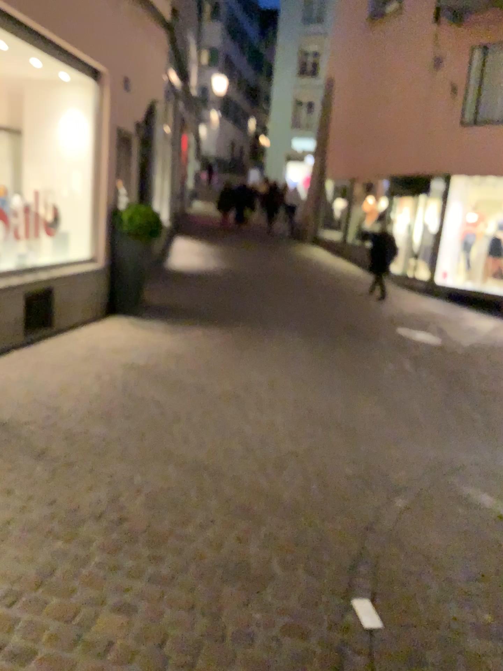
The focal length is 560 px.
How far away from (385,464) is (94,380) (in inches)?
91.3

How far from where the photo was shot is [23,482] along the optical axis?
8.83 ft

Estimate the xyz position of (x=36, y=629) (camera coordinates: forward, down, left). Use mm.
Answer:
(1789, 956, 680)

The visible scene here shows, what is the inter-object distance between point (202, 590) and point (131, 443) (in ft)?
4.71

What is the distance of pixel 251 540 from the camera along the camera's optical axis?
2553mm

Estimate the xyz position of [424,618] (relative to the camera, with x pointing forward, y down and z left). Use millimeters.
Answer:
(2170, 1120, -671)

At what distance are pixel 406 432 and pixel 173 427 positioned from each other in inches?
85.5

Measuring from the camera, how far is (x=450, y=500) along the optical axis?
353 centimetres

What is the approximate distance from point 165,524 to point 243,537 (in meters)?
0.36

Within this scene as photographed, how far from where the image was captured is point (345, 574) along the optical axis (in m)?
2.43

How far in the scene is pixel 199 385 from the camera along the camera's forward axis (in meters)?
4.93

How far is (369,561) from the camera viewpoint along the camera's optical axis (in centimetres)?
257

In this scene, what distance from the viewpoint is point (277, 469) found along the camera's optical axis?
3479 mm

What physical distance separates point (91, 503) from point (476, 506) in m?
2.34

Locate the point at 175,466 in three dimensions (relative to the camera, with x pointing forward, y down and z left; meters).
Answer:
(3.22, 0.79, 0.43)

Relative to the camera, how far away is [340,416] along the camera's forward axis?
4891 millimetres

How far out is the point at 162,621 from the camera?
6.27 ft
